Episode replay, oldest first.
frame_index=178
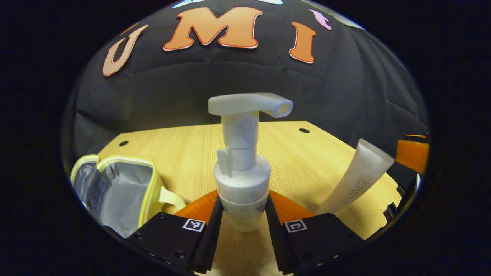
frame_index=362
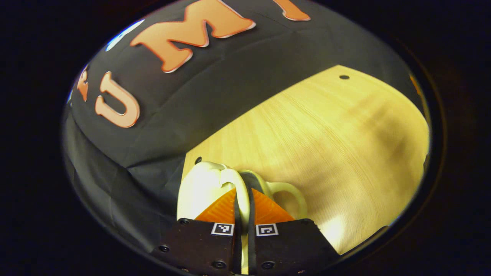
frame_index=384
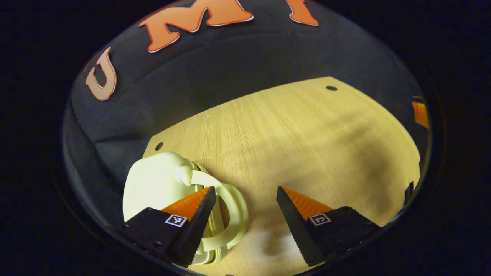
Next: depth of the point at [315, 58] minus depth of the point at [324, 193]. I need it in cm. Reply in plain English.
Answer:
About 16.9 cm.
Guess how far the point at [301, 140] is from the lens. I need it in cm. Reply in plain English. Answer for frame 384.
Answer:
Looks like 26.7 cm.
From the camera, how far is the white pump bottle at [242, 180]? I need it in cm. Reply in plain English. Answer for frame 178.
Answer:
Its depth is about 8.3 cm.
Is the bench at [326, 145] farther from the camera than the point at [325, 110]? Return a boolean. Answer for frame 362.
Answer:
False
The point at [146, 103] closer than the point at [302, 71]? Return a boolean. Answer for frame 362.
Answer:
True
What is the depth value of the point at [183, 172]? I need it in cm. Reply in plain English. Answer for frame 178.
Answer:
27.1 cm or so.
